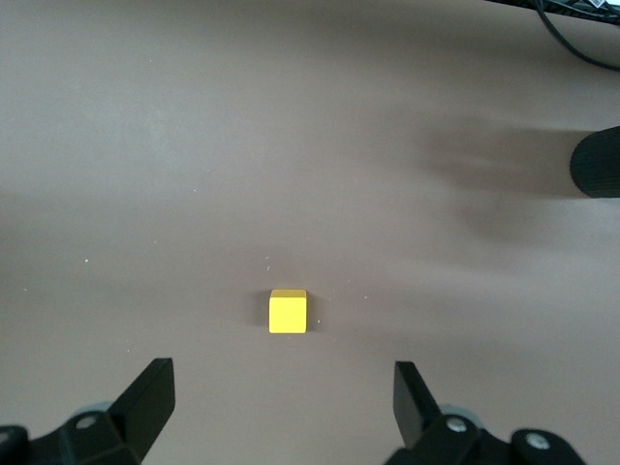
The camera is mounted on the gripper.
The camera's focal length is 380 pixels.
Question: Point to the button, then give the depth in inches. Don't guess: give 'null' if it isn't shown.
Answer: null

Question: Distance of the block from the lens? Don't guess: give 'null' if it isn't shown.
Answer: Somewhere near 19.8 inches.

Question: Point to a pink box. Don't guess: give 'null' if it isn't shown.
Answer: null

